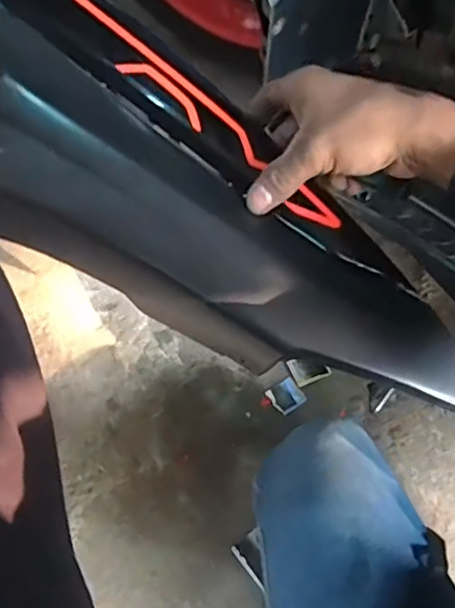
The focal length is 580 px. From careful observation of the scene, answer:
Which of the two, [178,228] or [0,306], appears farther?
[178,228]

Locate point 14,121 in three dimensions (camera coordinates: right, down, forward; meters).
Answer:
(-0.125, -0.104, 0.382)

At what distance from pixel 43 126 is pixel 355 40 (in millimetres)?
452

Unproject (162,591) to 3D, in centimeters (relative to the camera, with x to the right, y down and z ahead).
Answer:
(-9.1, 39.6, 76.1)

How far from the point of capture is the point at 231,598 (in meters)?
0.753

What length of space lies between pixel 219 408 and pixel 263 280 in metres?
0.506

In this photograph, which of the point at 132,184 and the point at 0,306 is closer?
the point at 0,306

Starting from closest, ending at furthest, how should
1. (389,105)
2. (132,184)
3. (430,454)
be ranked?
(389,105)
(132,184)
(430,454)

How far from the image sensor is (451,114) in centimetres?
33.4

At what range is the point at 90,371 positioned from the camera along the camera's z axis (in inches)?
35.61

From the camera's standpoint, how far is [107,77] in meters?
0.423

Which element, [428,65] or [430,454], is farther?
[430,454]

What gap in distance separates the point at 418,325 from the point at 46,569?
0.309 m

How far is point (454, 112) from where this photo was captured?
0.334 m

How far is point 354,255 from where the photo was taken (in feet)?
1.405

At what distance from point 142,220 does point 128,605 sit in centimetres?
58.5

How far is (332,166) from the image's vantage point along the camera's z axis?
0.374 meters

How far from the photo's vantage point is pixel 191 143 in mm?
421

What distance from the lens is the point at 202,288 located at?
1.308 ft

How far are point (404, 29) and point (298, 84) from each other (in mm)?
317

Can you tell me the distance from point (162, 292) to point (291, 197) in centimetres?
11.0

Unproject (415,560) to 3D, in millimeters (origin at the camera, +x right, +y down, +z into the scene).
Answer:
(187, 257, 537)

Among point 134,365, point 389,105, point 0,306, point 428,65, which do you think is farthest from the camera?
point 134,365
